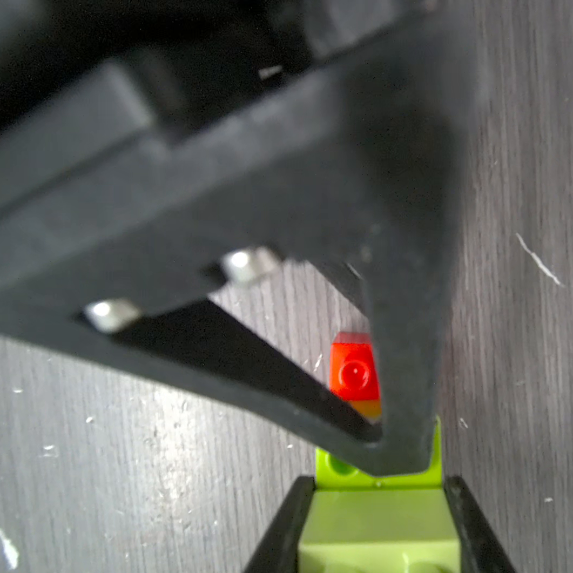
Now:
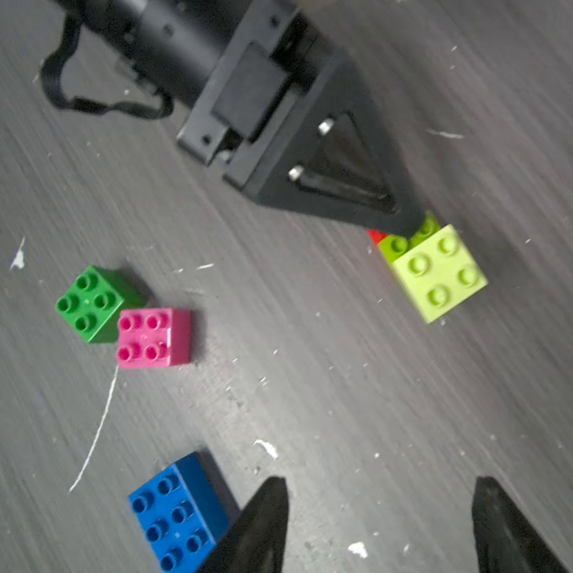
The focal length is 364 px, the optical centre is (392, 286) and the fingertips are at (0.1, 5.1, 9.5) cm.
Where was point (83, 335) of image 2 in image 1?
out of view
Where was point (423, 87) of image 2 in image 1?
[554, 159]
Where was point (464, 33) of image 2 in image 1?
out of view
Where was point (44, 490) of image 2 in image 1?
out of view
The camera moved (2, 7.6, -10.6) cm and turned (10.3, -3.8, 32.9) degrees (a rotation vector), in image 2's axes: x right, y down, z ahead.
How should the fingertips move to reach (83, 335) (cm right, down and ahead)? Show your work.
Same point in image 1: out of view, so can't triangulate
Estimated depth ≈ 21.3 cm
Right of the camera ≈ -18.1 cm
Down from the camera ≈ 2.7 cm
From the fingertips = (right, down, depth) - fingertips = (-18.1, 2.7, 21.3) - (0.1, 5.1, 9.5) = (-18.2, -2.4, 11.8) cm
Would the fingertips close on that exact spot? no
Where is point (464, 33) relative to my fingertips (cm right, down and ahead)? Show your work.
Same point in image 1: out of view, so can't triangulate
Estimated depth ≈ 24.3 cm
Right of the camera ≈ 4.8 cm
Down from the camera ≈ -15.8 cm
From the fingertips = (right, down, depth) - fingertips = (4.8, -15.8, 24.3) - (0.1, 5.1, 9.5) = (4.7, -20.9, 14.8) cm
Would the fingertips close on that exact spot? no
